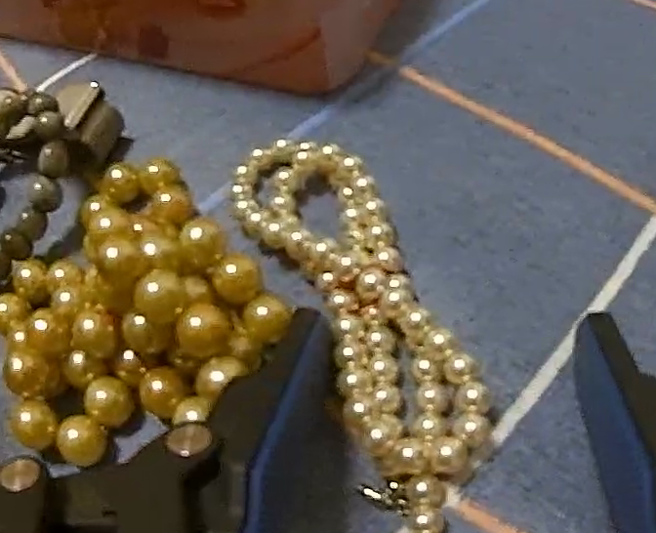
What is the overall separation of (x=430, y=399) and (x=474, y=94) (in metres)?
0.095

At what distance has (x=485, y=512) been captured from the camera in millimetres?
107

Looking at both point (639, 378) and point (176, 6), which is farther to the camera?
point (176, 6)

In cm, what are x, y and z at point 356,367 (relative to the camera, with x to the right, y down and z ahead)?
(0.6, 2.1, 12.4)

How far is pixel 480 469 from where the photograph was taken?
11.3 centimetres

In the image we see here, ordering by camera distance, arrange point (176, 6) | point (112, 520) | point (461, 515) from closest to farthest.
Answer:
point (112, 520) → point (461, 515) → point (176, 6)

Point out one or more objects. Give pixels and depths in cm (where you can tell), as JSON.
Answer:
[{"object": "gold beads", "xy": [140, 301], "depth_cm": 11.8}, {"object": "white pearl strand", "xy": [364, 279]}]

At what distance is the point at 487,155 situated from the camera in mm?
155

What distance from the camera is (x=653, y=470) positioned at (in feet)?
0.234

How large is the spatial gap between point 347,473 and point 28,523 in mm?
65

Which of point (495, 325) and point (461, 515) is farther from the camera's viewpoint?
point (495, 325)

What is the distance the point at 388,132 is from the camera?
0.164m

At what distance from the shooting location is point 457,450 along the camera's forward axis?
0.362 feet

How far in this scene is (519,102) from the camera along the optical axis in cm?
16.4

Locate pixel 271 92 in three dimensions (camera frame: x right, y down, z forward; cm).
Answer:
(-1.8, -5.3, 17.8)

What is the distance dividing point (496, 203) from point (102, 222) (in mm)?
95

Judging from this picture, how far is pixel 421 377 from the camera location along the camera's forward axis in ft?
0.401

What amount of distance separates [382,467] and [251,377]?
1.30 inches
